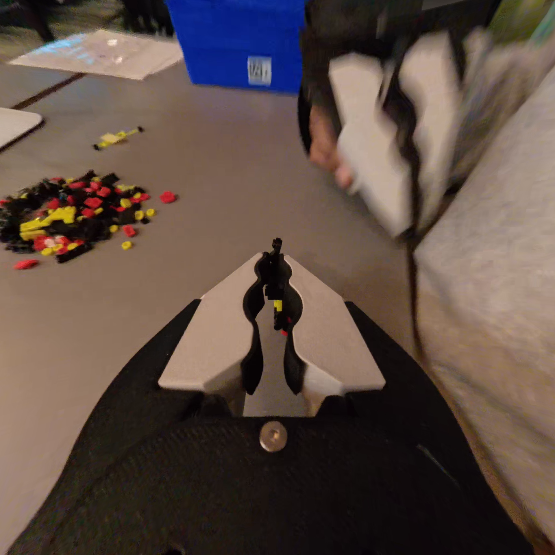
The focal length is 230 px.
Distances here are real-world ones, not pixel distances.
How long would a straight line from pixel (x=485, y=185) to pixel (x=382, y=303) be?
About 11.9 cm
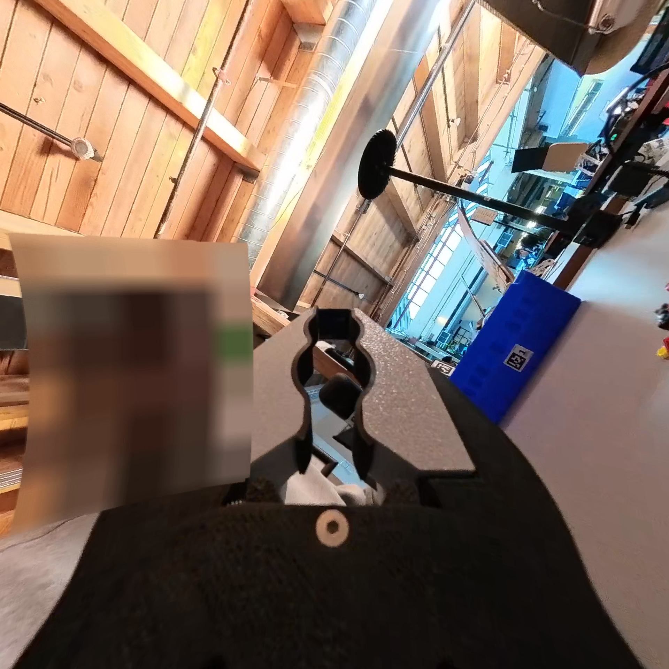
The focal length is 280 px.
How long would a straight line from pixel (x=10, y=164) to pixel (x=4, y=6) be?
About 73.2 cm
